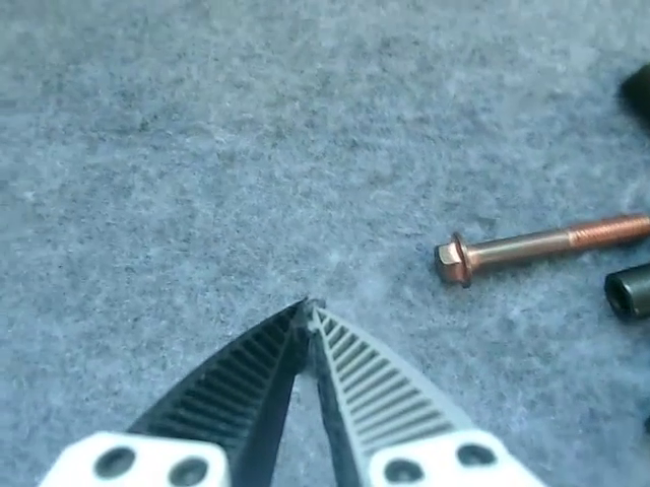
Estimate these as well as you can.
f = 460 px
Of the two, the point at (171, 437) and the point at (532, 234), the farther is the point at (532, 234).
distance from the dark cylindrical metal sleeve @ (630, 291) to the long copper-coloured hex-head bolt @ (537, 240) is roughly 3.2 cm
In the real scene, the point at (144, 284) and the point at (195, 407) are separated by 11.8 cm, point to point.
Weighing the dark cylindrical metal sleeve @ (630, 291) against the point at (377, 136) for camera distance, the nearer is the dark cylindrical metal sleeve @ (630, 291).
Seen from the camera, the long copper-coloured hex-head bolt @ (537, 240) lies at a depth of 16.4 cm.
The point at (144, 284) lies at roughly 19.4 cm from the camera.
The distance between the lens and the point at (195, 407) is 8.9 cm.
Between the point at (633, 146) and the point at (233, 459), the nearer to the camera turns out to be the point at (233, 459).
